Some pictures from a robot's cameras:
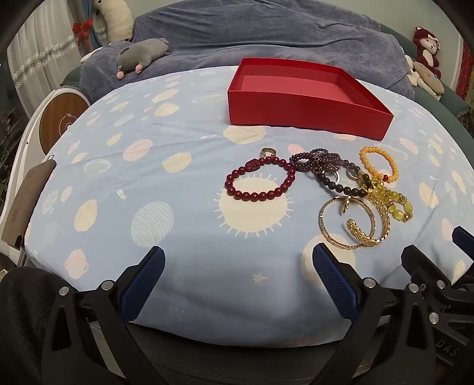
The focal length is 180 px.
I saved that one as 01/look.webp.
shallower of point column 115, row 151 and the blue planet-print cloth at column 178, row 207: the blue planet-print cloth at column 178, row 207
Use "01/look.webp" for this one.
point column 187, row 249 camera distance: 140 mm
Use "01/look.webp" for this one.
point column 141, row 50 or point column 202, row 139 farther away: point column 141, row 50
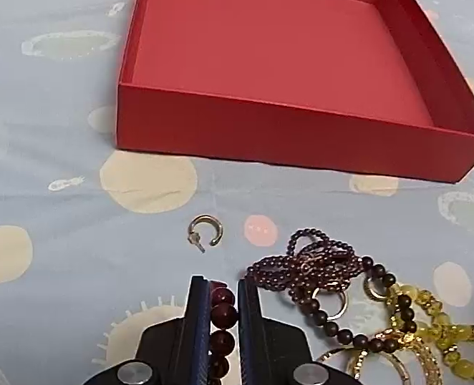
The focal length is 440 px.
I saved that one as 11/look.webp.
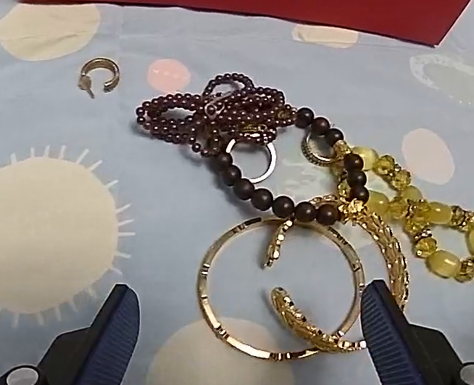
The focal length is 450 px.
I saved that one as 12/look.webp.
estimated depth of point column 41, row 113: 171 mm
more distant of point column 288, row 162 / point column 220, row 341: point column 288, row 162
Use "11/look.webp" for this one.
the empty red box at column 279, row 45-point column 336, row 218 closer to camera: point column 336, row 218
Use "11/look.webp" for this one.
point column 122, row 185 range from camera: 237 mm
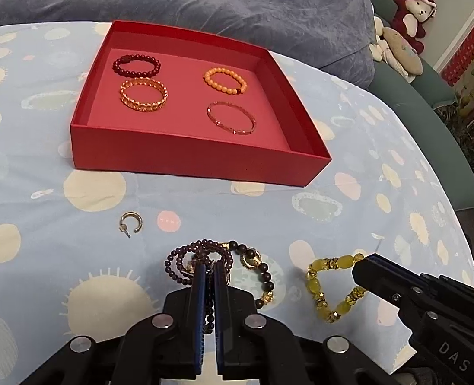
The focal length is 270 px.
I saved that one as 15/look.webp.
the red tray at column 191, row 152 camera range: 212 mm
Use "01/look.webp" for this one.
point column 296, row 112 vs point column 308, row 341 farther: point column 296, row 112
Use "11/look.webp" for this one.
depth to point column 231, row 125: 237 mm
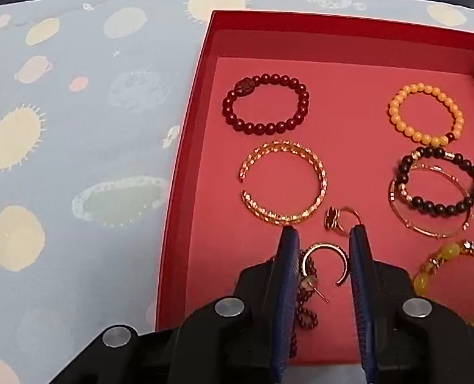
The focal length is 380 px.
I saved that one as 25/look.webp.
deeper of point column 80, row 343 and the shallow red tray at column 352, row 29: the shallow red tray at column 352, row 29
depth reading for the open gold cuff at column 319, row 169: 243 mm
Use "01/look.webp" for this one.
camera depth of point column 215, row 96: 306 mm
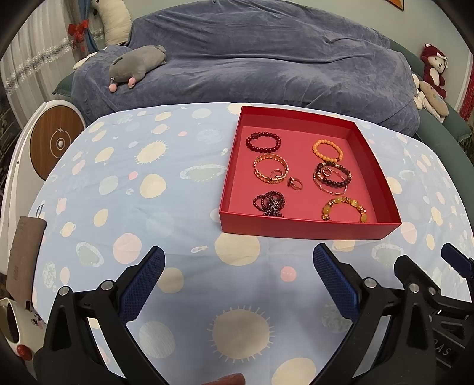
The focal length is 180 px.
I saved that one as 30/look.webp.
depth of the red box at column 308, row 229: 193 mm
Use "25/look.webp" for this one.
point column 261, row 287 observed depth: 92 mm
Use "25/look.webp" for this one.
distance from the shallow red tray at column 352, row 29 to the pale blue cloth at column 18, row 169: 288 mm
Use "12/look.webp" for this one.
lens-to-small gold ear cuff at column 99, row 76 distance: 184 mm
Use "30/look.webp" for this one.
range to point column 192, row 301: 174 mm
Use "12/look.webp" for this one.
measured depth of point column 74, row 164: 164 mm
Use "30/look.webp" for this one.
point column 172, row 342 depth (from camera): 141 mm
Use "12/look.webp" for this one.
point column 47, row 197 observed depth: 156 mm
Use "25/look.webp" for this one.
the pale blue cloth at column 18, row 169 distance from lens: 259 mm
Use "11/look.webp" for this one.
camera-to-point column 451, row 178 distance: 290 mm
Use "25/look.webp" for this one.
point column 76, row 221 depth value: 237 mm
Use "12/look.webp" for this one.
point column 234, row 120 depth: 172 mm
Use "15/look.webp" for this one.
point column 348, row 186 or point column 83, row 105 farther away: point column 348, row 186
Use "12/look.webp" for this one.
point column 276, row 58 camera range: 208 mm
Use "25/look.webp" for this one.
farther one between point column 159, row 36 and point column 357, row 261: point column 159, row 36
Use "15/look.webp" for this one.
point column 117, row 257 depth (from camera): 174 mm
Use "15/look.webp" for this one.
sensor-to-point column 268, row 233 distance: 242 mm
